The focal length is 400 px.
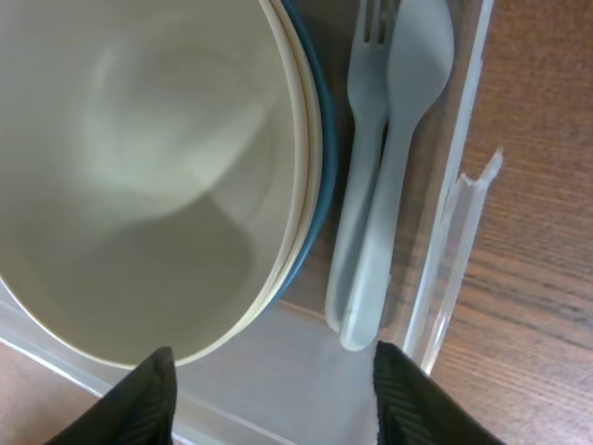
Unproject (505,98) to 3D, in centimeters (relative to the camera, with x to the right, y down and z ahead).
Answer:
(8.7, -5.2, 17.3)

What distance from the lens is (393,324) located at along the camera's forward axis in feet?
0.681

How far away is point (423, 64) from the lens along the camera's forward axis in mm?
174

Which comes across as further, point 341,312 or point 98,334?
point 341,312

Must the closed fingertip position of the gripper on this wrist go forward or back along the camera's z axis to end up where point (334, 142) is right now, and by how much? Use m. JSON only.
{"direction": "forward", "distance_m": 0.047}

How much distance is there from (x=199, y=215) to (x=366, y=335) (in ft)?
0.353

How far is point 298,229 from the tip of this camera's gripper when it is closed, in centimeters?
4.7

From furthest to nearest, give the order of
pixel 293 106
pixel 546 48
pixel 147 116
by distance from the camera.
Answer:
pixel 147 116 → pixel 546 48 → pixel 293 106

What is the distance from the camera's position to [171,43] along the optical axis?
19.5 centimetres

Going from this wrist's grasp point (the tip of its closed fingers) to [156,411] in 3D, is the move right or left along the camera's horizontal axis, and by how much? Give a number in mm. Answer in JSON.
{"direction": "left", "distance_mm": 20}

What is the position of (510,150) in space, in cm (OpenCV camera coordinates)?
(9.0, -3.0, 17.6)

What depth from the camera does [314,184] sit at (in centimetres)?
12.9

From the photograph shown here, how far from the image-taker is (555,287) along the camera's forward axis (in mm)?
178

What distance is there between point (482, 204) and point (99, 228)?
0.622ft

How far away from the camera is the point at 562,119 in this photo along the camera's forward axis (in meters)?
0.167

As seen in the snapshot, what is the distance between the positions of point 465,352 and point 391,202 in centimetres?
8.0

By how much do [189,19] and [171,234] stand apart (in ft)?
0.356

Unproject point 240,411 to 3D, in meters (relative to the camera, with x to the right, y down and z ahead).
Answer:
(-0.037, 0.122, 0.257)

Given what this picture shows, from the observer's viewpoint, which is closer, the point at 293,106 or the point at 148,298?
the point at 293,106

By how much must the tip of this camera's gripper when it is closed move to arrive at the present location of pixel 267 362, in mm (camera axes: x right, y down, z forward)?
(-10, 50, 148)

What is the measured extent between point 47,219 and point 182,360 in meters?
0.112

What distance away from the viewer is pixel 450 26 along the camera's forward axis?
6.69 inches

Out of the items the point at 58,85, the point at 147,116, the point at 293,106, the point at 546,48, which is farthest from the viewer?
the point at 147,116

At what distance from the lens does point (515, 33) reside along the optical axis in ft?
0.552

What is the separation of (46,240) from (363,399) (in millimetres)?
186

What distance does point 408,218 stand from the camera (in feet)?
0.643

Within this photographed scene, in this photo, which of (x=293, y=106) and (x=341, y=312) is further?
(x=341, y=312)
